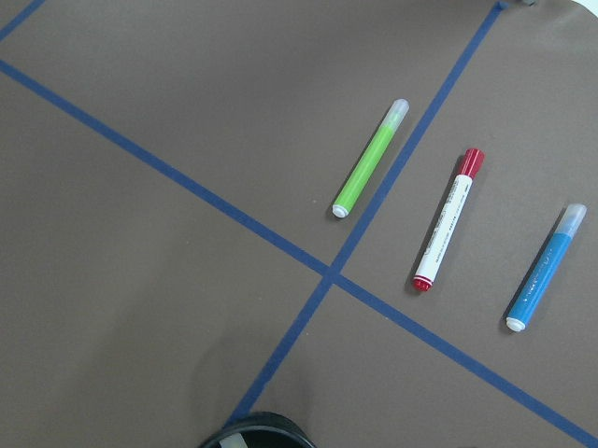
**Question:** What's the depth of the surface at (262, 329) in this frame?
**Answer:** about 351 mm

**Question:** how far the surface at (192, 52) from the surface at (315, 192)
**Answer:** about 191 mm

**Question:** Estimate the camera's range to the surface at (543, 207).
**Answer:** about 399 mm

**Question:** Give an estimate of the distance between the surface at (498, 79) and the surface at (543, 207).
**Answer:** about 141 mm

